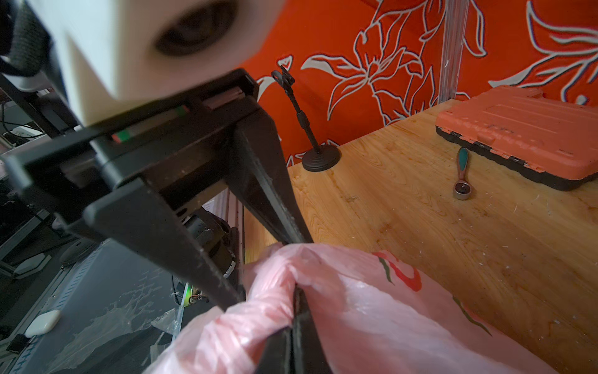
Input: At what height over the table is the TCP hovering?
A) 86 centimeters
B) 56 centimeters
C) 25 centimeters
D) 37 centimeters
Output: C
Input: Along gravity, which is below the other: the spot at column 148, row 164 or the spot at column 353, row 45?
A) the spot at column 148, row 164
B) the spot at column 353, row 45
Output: B
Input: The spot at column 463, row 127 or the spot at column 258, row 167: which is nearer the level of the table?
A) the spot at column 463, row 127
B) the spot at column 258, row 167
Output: A
